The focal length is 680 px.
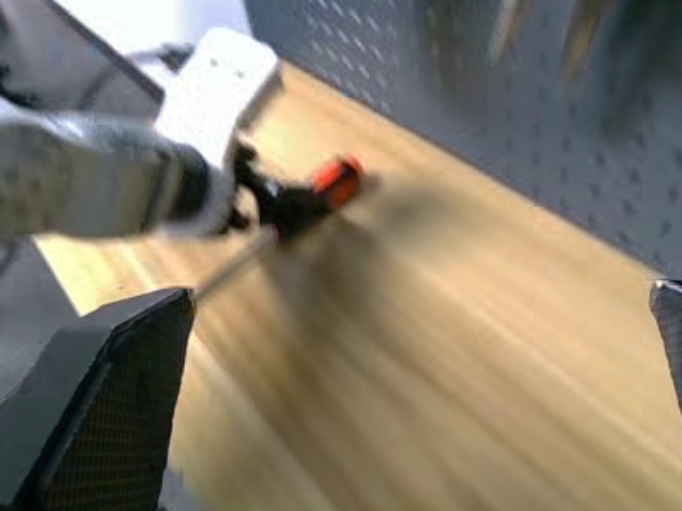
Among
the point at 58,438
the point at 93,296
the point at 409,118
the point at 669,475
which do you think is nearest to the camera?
the point at 58,438

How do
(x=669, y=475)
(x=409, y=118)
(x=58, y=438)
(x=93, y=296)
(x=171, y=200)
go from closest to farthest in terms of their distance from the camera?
1. (x=58, y=438)
2. (x=669, y=475)
3. (x=171, y=200)
4. (x=93, y=296)
5. (x=409, y=118)

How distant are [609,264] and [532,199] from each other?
0.105m

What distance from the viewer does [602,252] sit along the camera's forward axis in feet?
1.442

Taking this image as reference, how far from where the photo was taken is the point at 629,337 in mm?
387

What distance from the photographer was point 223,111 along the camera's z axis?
42.0cm

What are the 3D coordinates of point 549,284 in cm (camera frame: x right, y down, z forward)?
(13.5, 1.9, 43.0)

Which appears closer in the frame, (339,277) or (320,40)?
(339,277)

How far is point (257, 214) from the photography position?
20.73 inches

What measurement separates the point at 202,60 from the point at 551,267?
263mm

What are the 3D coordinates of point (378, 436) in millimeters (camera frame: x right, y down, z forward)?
(22, 102, 376)

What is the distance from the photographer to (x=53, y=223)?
0.333 meters

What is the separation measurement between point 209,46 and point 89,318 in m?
0.380

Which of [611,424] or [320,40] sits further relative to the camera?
[320,40]

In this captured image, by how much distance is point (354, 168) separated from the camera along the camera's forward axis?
0.528 m

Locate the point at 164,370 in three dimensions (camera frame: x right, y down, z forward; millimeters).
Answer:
(-23, 15, 90)

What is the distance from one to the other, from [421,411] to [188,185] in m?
0.192

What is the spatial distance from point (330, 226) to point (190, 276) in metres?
0.111

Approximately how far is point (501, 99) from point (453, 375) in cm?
21.5

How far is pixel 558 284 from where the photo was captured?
1.404 feet

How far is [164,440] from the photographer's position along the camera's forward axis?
3.54 inches

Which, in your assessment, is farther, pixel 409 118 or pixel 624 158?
pixel 409 118

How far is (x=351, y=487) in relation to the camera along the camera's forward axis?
357 mm
